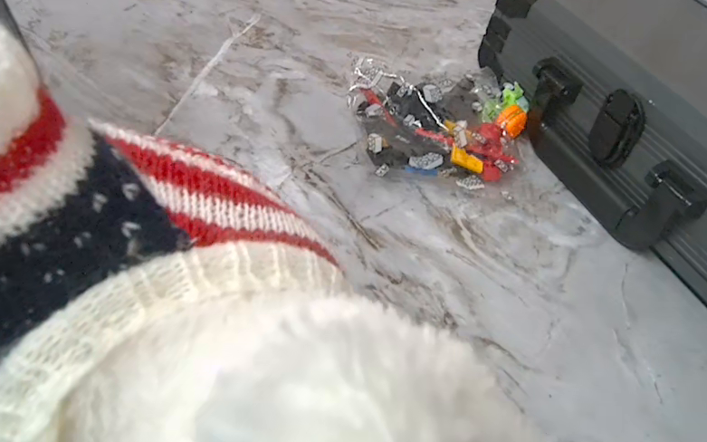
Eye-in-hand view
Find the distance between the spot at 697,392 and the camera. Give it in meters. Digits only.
0.366
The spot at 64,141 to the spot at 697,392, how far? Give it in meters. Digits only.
0.364
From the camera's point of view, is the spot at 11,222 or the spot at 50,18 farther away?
spot at 50,18
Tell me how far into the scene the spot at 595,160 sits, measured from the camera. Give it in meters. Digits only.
0.455
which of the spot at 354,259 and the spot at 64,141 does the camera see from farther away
spot at 354,259
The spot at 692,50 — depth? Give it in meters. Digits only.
0.463
